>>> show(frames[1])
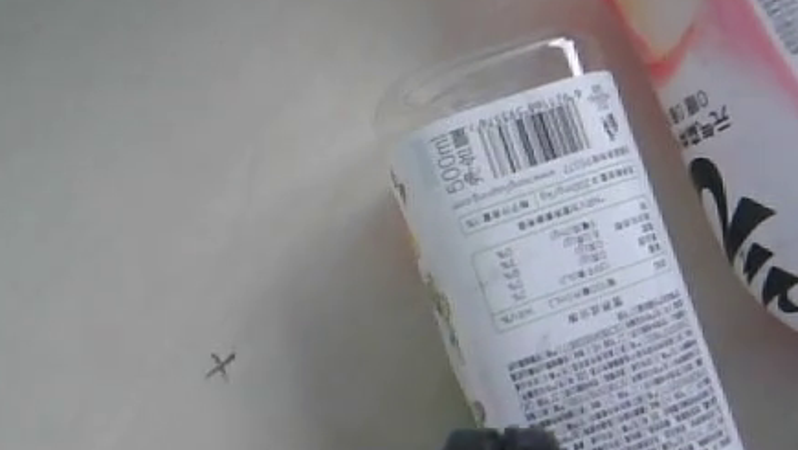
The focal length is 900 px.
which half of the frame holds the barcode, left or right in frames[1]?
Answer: right
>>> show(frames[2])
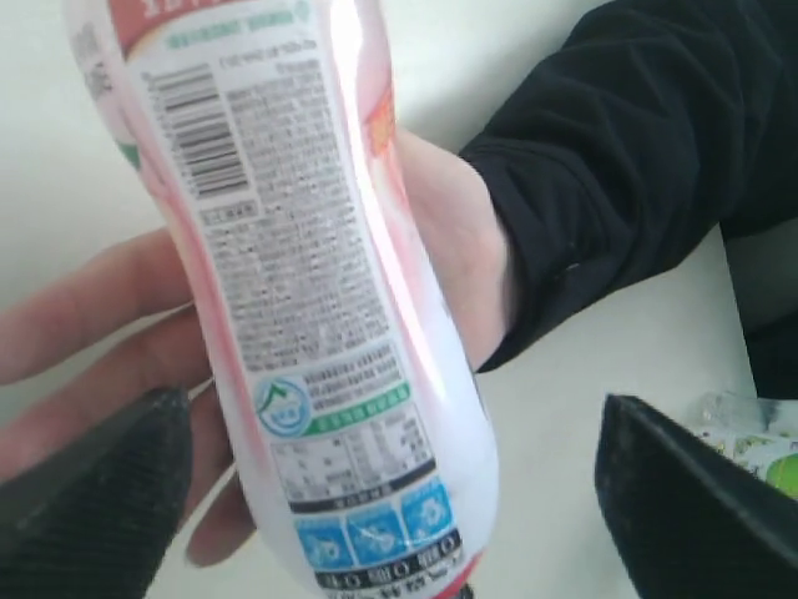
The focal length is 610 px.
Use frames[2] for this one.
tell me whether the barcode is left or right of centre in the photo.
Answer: left
